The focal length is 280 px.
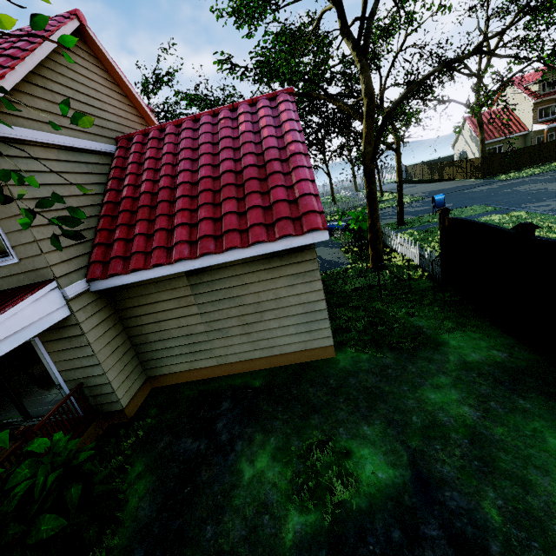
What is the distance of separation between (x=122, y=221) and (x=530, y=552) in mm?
8379

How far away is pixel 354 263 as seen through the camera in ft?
42.9

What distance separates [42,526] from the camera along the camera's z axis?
135 inches

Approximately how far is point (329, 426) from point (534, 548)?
2783 mm

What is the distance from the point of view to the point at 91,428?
240 inches

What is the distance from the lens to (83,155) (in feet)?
22.2

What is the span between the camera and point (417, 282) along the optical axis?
379 inches

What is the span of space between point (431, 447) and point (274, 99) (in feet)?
28.1

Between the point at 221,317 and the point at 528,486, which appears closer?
the point at 528,486

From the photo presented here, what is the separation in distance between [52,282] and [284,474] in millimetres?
5429

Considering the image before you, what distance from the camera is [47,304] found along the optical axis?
5125mm

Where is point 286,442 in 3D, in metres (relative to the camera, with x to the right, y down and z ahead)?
(0.15, 2.96, 5.00)

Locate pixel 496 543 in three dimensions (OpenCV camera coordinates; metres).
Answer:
(2.42, 2.93, 3.07)

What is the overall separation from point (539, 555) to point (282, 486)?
302 centimetres

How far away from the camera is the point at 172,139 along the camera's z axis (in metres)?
7.58

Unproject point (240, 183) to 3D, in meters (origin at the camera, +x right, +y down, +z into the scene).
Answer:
(-0.87, -2.16, 6.38)

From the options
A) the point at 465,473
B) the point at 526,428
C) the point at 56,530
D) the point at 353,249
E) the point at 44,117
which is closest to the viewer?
the point at 56,530

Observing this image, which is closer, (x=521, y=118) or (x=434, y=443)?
(x=434, y=443)

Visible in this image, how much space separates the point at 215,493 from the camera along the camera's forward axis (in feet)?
14.6

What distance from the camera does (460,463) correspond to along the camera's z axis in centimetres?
395

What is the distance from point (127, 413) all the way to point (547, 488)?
24.6ft

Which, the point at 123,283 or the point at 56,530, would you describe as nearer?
the point at 56,530

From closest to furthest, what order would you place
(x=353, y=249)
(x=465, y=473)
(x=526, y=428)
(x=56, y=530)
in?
(x=56, y=530) → (x=465, y=473) → (x=526, y=428) → (x=353, y=249)
